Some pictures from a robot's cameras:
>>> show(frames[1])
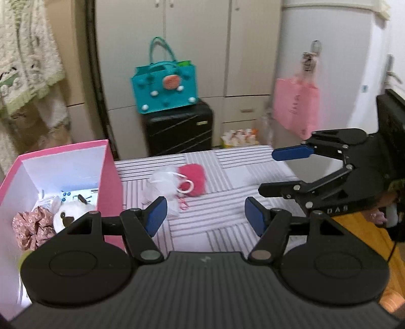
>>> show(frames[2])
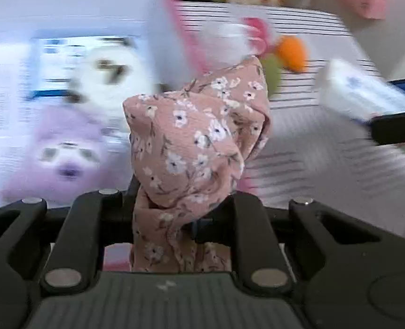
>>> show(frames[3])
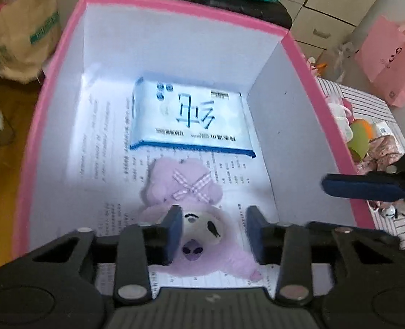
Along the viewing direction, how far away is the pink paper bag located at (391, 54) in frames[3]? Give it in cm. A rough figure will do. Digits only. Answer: 83
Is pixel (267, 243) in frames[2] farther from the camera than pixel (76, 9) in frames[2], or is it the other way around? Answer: pixel (76, 9) in frames[2]
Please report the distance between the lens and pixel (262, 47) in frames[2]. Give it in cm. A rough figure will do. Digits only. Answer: 41
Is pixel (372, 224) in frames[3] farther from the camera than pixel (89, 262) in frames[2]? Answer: yes
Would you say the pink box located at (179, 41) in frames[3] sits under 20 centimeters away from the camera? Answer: no
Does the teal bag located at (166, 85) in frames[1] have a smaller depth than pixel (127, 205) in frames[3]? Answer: no
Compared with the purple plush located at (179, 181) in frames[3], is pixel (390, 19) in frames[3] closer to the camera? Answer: no
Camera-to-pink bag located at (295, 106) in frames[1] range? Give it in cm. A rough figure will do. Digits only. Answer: 88
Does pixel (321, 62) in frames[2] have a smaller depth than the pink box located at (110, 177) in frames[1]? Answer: no
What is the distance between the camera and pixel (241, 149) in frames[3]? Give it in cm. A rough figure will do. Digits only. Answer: 28
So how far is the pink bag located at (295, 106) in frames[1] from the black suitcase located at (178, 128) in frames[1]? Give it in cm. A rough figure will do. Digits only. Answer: 61
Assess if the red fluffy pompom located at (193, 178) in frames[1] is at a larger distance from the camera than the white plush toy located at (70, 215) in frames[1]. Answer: yes
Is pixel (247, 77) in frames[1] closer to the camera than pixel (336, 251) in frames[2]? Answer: no
